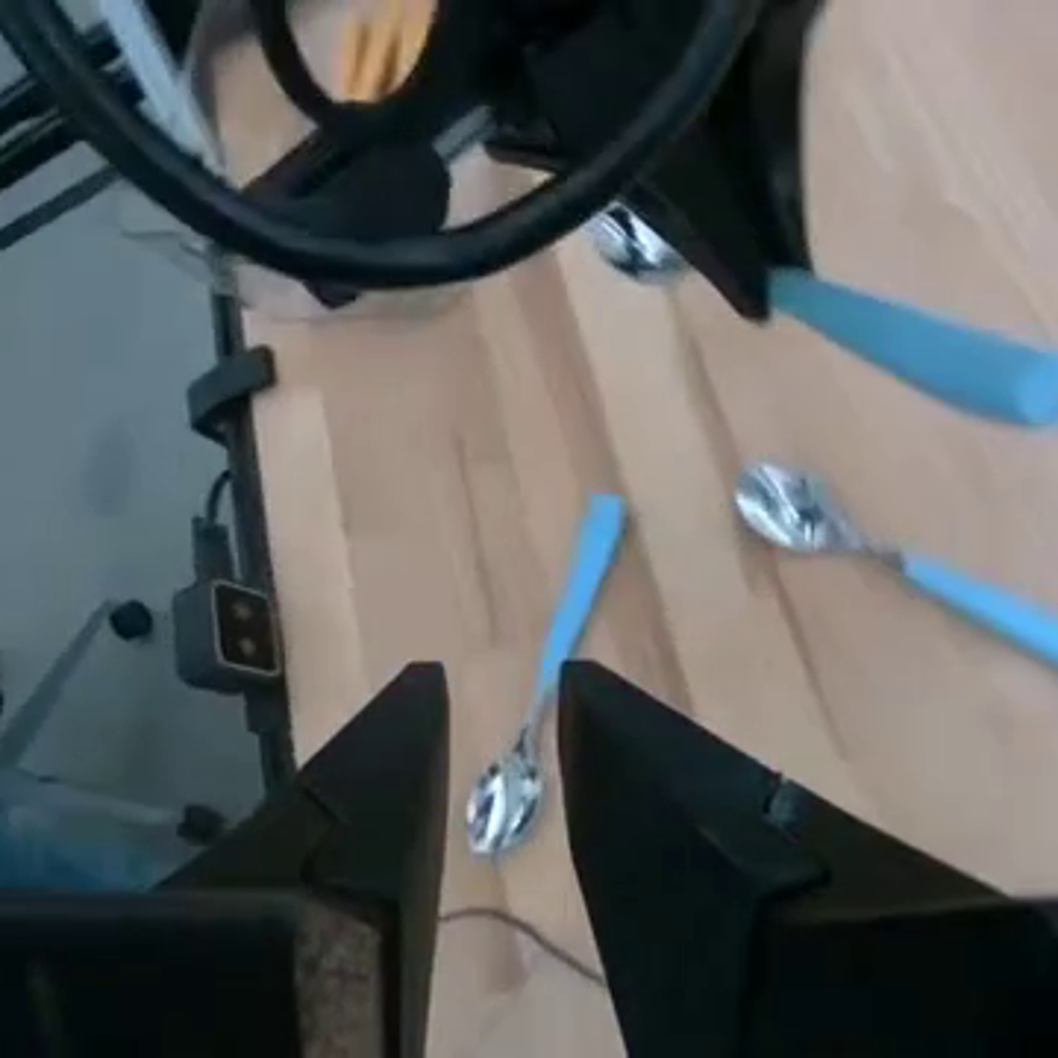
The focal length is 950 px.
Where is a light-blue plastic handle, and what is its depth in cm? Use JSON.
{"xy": [1021, 383], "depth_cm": 16.6}
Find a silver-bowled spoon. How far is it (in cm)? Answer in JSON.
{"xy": [792, 512], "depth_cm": 37.0}
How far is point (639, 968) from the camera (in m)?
0.08
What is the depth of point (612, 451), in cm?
42.2
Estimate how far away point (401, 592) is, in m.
0.45
